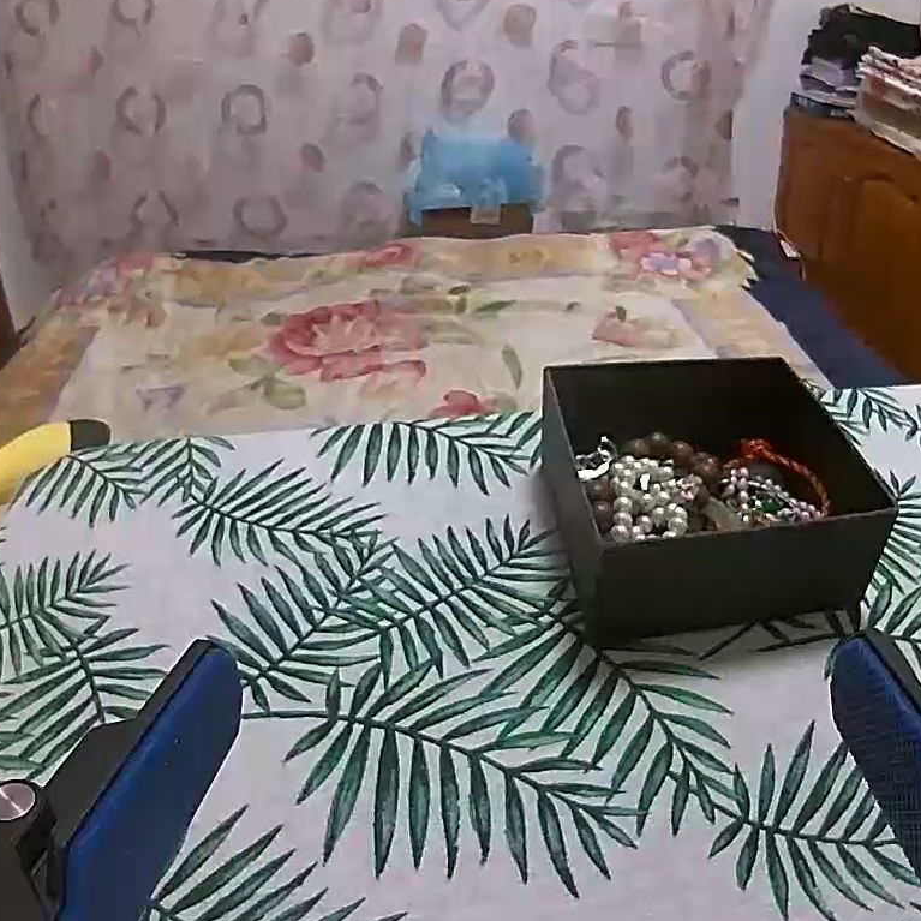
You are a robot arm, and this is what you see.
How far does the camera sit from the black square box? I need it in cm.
roughly 27.2 centimetres

